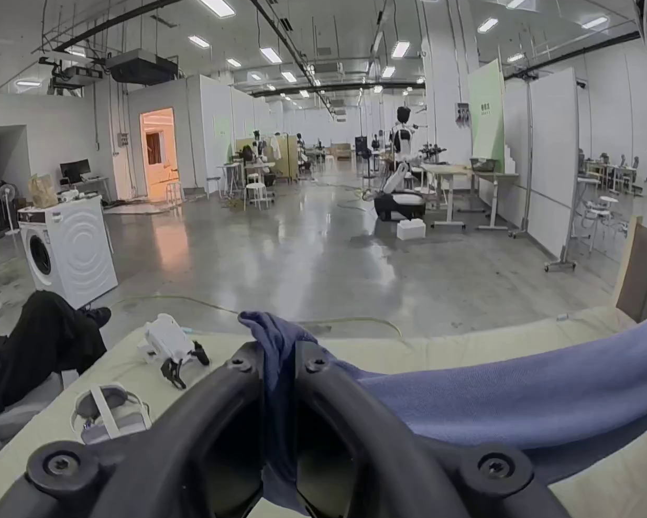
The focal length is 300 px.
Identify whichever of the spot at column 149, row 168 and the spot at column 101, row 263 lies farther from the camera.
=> spot at column 149, row 168
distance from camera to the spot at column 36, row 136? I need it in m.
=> 3.79
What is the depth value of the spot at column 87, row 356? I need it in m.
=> 0.78
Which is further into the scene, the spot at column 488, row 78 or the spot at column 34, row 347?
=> spot at column 488, row 78
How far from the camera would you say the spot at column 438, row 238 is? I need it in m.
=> 3.28
